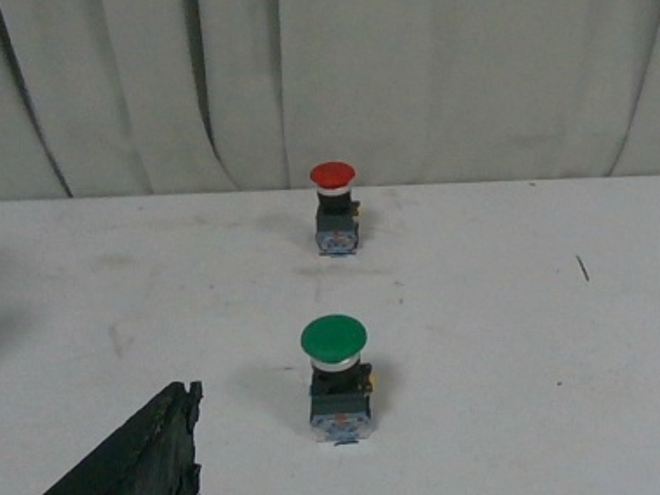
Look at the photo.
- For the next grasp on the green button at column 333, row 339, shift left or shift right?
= left
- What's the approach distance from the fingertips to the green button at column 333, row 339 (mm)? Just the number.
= 239
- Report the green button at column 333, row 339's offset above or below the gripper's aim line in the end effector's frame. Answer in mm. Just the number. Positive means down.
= 185
